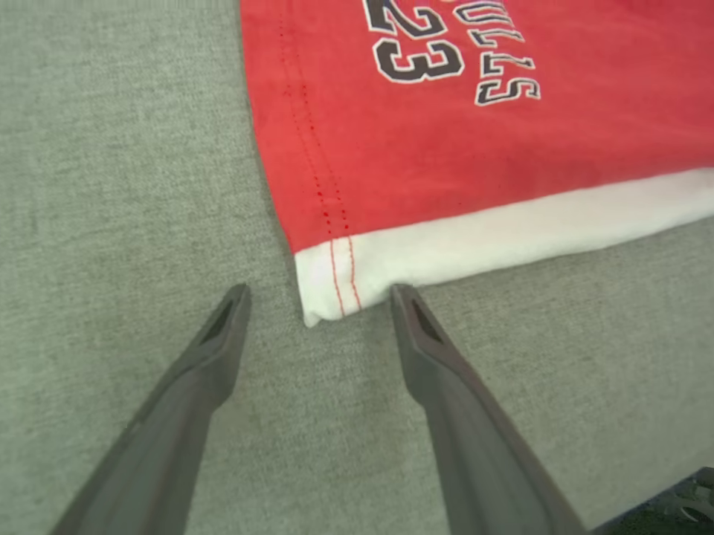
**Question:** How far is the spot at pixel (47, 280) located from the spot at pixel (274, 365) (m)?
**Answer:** 0.060m

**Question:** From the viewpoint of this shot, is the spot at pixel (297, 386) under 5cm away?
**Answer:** nope

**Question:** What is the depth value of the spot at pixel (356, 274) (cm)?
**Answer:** 9.5cm

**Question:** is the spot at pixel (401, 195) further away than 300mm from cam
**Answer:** nope

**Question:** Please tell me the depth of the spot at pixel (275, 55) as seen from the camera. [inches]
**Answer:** 4.2in

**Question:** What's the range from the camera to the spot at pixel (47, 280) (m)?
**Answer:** 0.080m

